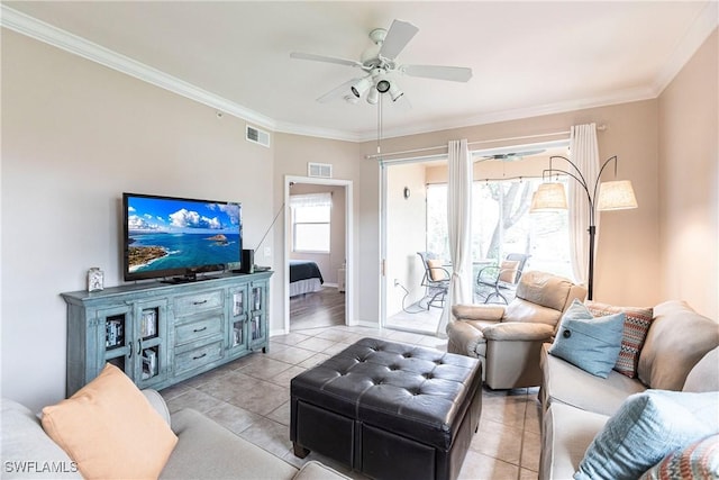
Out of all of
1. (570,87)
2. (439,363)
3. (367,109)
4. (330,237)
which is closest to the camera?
(439,363)

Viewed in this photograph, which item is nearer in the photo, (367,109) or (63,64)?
(63,64)

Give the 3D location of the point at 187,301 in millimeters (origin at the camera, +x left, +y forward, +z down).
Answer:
(1582, 2930, 567)

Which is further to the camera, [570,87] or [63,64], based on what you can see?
[570,87]

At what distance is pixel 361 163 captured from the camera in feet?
16.3

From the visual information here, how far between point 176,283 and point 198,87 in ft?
6.73

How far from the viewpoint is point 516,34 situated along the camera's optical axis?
94.7 inches

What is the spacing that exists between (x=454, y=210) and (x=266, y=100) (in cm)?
268

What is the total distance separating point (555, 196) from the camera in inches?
118

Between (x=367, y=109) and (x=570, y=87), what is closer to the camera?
(x=570, y=87)

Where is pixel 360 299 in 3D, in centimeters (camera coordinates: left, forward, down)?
(-1, 498, 93)

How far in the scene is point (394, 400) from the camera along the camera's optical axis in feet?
5.62

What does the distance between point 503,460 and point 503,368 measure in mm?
862

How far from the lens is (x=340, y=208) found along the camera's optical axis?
8109 mm

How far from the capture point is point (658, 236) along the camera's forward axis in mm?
3223

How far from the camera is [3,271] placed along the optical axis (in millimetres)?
2178

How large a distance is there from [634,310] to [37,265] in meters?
4.28

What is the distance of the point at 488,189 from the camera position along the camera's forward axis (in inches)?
238

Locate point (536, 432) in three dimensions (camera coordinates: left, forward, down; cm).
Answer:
(-127, 229, 138)

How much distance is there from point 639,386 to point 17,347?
4.11 m

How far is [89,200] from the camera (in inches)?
103

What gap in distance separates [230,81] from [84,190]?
1.64m

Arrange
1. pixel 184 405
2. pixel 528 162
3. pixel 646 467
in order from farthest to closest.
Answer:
pixel 528 162, pixel 184 405, pixel 646 467
